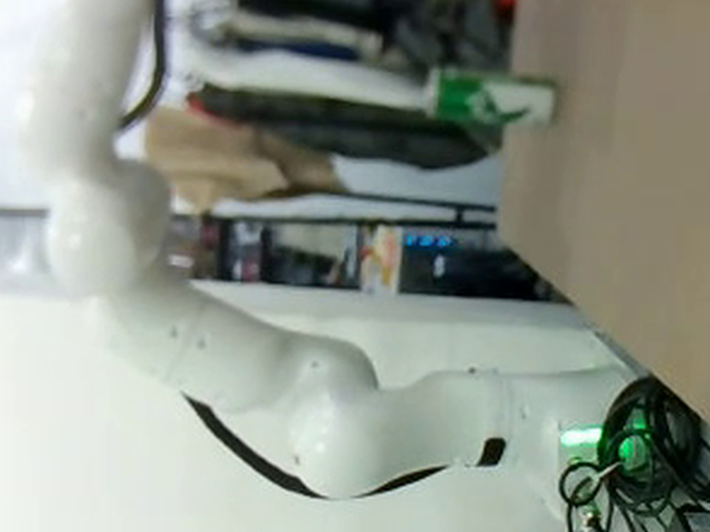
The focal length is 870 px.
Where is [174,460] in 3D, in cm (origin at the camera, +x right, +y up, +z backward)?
(-38.6, -40.5, -182.6)

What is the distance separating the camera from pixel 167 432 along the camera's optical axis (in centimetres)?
181.4

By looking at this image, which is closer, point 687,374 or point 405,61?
point 687,374

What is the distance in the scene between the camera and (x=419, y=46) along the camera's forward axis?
1.698m

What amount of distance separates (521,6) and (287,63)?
2.471 feet

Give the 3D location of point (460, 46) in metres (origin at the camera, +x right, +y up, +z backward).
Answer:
(0.190, 0.407, -1.611)

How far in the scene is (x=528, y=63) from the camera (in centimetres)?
103.9

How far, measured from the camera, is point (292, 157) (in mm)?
1814

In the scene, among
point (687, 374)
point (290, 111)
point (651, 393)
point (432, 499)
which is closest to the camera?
point (687, 374)

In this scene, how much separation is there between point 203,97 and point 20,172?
72.9 cm

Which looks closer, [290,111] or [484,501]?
[290,111]

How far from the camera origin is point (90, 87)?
759 millimetres

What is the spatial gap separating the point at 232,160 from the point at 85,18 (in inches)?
41.23

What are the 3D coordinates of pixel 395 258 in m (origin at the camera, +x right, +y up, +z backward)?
(0.115, 0.021, -2.532)

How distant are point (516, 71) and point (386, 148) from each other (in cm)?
63.4

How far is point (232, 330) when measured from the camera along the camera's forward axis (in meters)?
0.887

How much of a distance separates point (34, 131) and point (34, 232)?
5.305 feet

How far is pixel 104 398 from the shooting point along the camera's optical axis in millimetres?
1789

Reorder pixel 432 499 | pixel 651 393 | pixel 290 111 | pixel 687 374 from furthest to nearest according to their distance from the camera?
pixel 432 499, pixel 290 111, pixel 651 393, pixel 687 374

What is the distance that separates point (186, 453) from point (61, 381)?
30.2cm

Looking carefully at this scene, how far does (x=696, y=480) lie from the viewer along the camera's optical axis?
0.802 meters

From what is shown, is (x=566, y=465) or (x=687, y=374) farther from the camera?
(x=566, y=465)

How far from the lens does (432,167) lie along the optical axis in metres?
1.733
